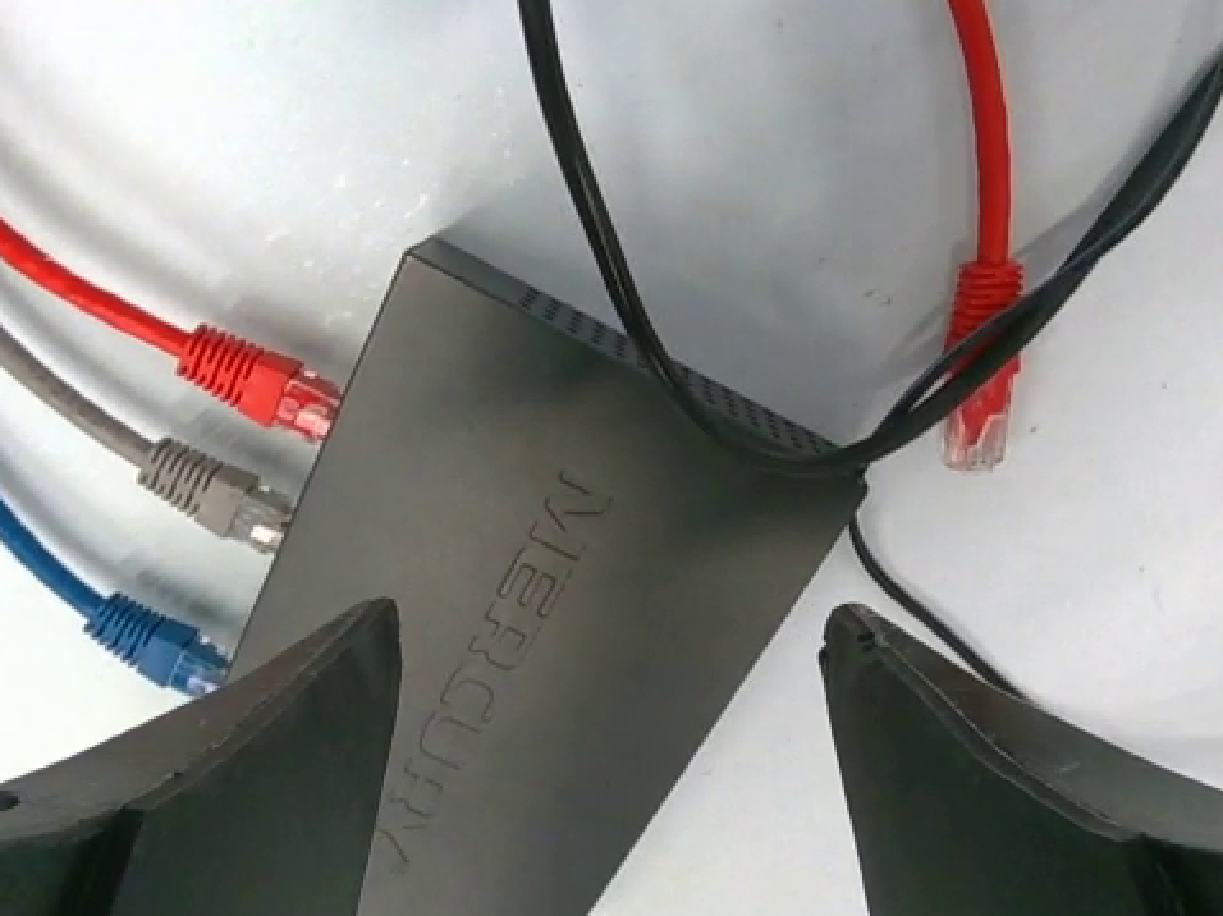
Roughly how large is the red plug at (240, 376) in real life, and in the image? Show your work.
Actual size ≈ 3.2 cm
Endpoints: (184, 353), (335, 415)
Apparent size = √((335 − 184)² + (415 − 353)²) = 163 px
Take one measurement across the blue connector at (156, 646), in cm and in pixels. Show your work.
Actual size ≈ 1.4 cm
Endpoints: (143, 674), (171, 619)
Apparent size = √((171 − 143)² + (674 − 619)²) = 62 px
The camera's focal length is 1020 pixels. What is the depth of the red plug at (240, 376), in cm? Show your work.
Distance = focal length × actual size ÷ apparent size = 1020 × 3.2 ÷ 163 = 20.0 cm
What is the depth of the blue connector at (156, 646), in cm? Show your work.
Distance = focal length × actual size ÷ apparent size = 1020 × 1.4 ÷ 62 = 23.0 cm
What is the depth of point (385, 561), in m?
0.213
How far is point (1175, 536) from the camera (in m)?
0.232
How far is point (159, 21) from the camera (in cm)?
20.2
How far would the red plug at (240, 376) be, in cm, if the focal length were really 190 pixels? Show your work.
Distance = focal length × actual size ÷ apparent size = 190 × 3.2 ÷ 163 = 3.7 cm
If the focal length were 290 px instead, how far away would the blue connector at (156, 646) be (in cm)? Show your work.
Distance = focal length × actual size ÷ apparent size = 290 × 1.4 ÷ 62 = 6.5 cm
